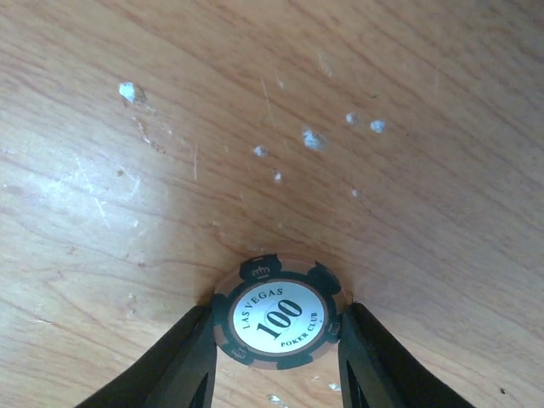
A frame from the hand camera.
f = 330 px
Operator: Check if the surface at x=138, y=316 is closer to camera than the surface at x=384, y=19.
Robot: no
Operator: depth of the surface at x=75, y=138
Use mm.
Robot: approx. 74 millimetres
Operator: How far does the camera sit from the surface at x=37, y=31, in mm?
Robot: approx. 65 millimetres
